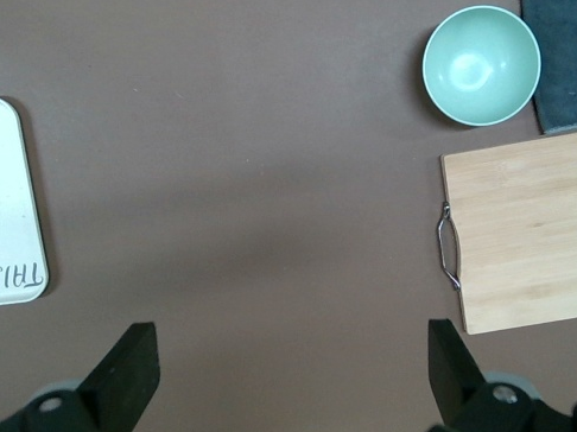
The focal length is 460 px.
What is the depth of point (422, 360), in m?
0.606
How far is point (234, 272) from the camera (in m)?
0.595
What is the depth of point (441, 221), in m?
0.583
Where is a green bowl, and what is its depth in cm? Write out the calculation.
Location: (481, 63)
Edges: (482, 6), (482, 125)
Size in pixels = 125 - 6 = 119 px
Real size ≈ 13.5 cm
Depth = focal length · real size / size in pixels = 460 · 13.5 / 119 = 52.2 cm
